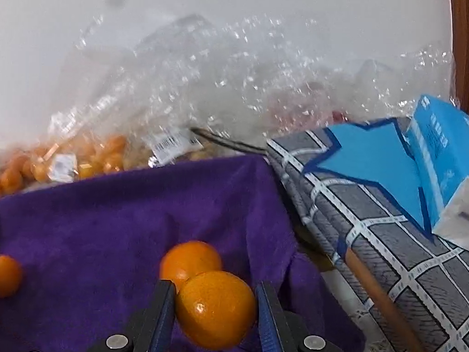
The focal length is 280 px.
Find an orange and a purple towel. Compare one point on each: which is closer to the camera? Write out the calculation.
Orange: at (216, 305), depth ≈ 10.2 cm
Purple towel: at (89, 243), depth ≈ 24.3 cm
Depths: 10.2 < 24.3
Answer: orange
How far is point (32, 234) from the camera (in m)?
0.267
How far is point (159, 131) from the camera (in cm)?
32.1
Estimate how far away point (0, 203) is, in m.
0.277
